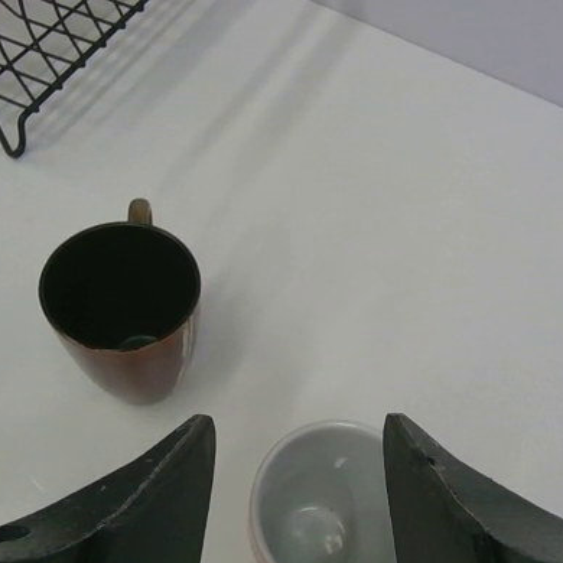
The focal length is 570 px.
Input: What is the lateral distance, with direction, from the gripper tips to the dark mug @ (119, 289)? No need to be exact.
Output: 92 mm to the left
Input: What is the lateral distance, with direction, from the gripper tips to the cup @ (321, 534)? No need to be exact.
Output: 8 mm to the right
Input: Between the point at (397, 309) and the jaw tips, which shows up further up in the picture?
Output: the point at (397, 309)
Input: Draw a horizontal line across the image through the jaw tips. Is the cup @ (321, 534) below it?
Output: yes
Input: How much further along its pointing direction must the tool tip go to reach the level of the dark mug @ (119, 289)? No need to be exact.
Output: about 123 mm
